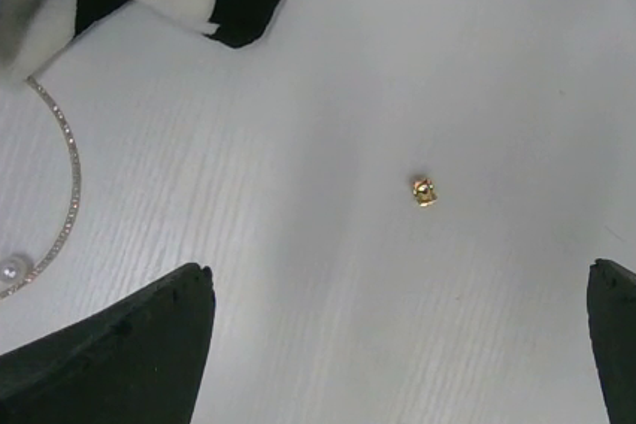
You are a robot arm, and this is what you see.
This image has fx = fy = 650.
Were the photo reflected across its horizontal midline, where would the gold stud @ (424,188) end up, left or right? Right
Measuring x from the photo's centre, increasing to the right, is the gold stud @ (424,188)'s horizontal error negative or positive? Positive
